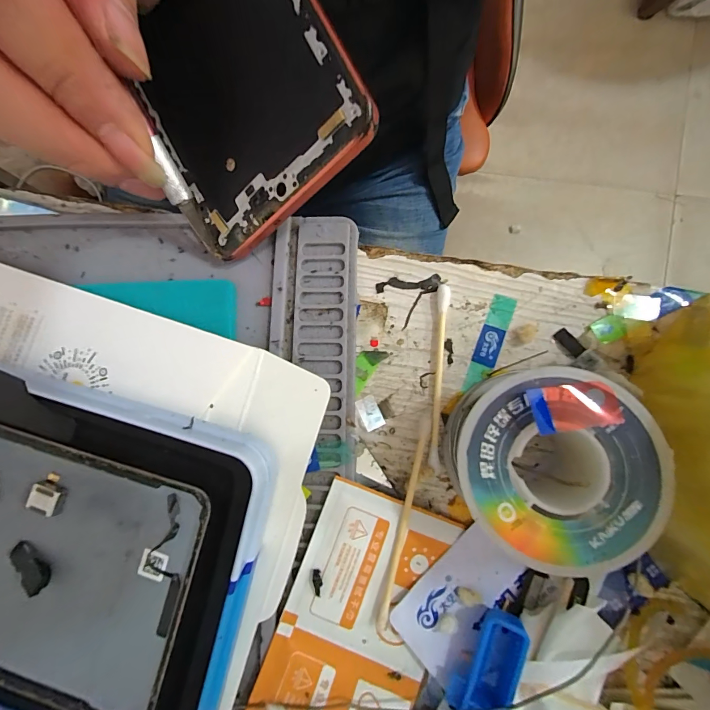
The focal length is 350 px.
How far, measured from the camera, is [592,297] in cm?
12.8

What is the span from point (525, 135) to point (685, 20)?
0.469 metres

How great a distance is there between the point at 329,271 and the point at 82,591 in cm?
13.2

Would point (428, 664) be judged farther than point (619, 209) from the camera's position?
No

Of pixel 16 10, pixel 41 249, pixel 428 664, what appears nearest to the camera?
pixel 16 10

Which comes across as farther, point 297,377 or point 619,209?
point 619,209

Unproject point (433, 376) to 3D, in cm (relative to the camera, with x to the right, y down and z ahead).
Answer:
(2.9, 0.8, 13.2)

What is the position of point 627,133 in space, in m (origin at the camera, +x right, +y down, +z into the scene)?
(0.697, -0.572, 0.894)

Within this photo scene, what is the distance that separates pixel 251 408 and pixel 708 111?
1338 millimetres

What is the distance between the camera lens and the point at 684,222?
2.733ft

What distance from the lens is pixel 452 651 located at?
0.388 feet

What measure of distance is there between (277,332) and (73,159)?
3.12 inches

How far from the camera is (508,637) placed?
113mm

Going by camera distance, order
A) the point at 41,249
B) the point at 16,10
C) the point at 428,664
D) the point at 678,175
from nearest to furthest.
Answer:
the point at 16,10 → the point at 428,664 → the point at 41,249 → the point at 678,175

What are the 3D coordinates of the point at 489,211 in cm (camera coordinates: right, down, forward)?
(34.6, -37.2, 90.3)

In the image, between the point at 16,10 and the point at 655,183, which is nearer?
the point at 16,10

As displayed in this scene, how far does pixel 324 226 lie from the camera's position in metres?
0.136

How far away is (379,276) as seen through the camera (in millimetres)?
136

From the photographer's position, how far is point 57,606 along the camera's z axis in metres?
0.111

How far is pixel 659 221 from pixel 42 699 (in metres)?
1.216

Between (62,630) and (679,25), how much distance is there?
146.9 centimetres

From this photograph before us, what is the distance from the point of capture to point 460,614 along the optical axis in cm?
11.9

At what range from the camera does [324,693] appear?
0.386 feet
